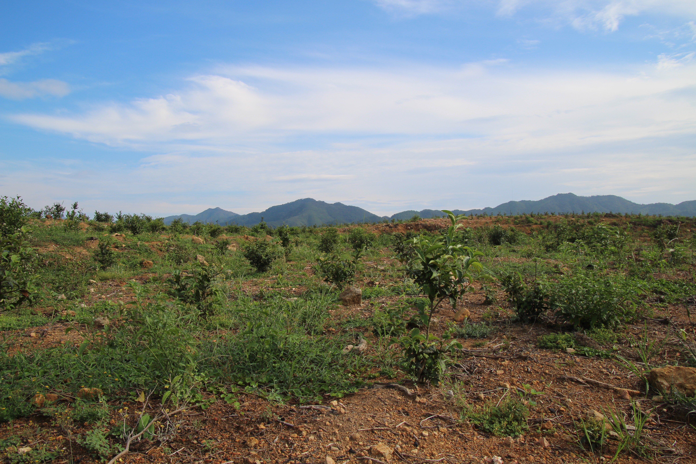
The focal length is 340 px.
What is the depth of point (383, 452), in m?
2.229
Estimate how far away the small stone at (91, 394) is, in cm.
267.6
